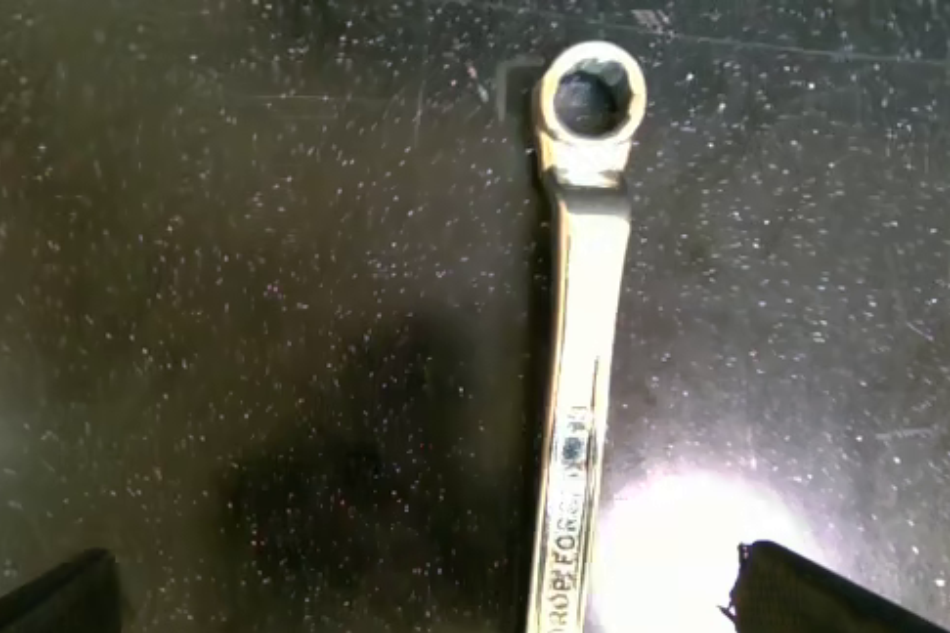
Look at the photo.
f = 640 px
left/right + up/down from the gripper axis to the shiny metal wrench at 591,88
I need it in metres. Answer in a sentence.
To center the shiny metal wrench at 591,88 on the tool axis, the gripper moves 0.03 metres to the right and 0.07 metres up.
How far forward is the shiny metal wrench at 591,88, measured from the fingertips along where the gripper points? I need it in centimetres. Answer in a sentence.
In the gripper's forward direction, the gap from the tips to the shiny metal wrench at 591,88 measures 8 centimetres.
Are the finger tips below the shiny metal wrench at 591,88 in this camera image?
Yes.
